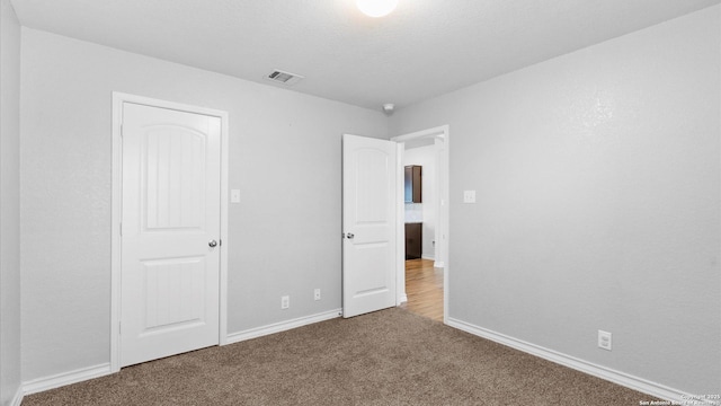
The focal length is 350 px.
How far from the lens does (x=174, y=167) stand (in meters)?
2.84

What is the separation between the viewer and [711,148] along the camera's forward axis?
2051 millimetres

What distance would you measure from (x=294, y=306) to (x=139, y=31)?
262 centimetres

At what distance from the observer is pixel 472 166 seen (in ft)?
11.0

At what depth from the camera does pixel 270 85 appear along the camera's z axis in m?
3.35

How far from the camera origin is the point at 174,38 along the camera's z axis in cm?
244

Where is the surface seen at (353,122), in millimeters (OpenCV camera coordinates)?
(-84, -921, 3994)

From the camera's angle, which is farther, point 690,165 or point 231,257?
point 231,257

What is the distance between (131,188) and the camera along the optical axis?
2.66 meters

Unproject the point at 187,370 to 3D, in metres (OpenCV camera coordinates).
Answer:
(-1.28, 1.24, 2.58)

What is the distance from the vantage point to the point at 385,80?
3225 millimetres

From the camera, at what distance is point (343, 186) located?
3840 mm

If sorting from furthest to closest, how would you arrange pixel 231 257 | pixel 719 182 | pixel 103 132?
pixel 231 257 → pixel 103 132 → pixel 719 182

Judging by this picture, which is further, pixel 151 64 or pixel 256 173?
pixel 256 173

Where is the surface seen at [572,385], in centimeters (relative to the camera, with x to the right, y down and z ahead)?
(144, 123, 237)

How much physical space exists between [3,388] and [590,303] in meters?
3.66

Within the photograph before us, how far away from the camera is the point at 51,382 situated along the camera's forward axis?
2.34 meters

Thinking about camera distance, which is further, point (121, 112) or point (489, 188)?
point (489, 188)

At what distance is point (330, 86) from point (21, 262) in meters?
2.67

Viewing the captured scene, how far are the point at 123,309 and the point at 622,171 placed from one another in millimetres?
3725

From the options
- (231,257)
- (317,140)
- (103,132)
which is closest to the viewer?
(103,132)

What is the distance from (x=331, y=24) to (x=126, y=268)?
232cm

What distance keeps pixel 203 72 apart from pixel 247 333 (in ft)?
7.66
